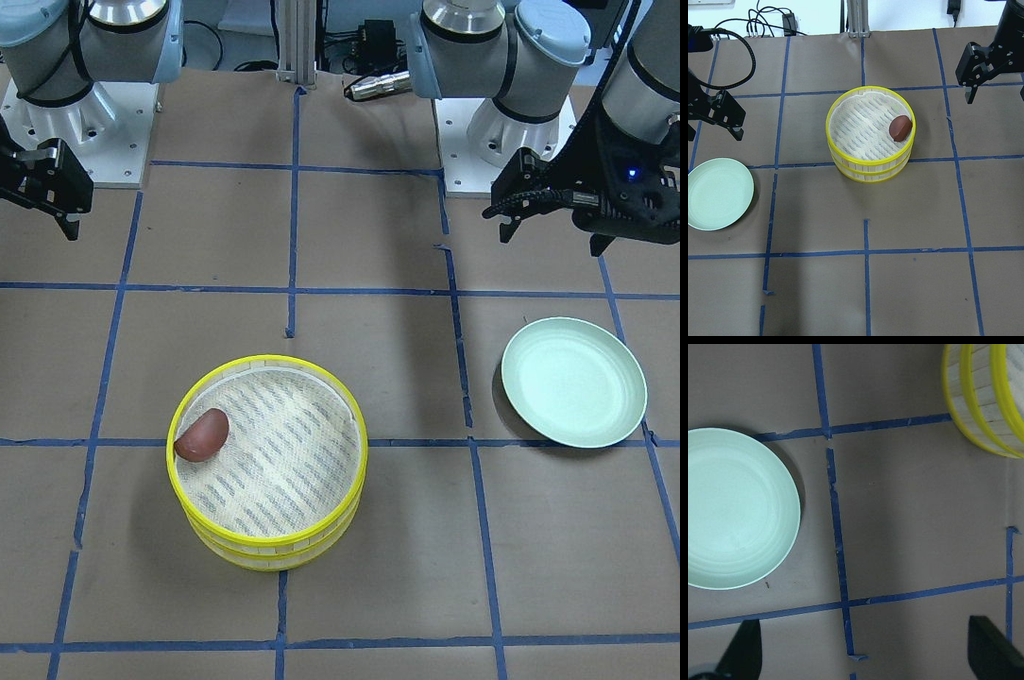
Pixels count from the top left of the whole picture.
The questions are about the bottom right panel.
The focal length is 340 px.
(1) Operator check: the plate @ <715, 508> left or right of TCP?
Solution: left
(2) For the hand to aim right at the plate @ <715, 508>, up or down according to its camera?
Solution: up
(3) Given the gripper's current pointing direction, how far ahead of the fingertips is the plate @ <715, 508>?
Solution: 28.0 centimetres
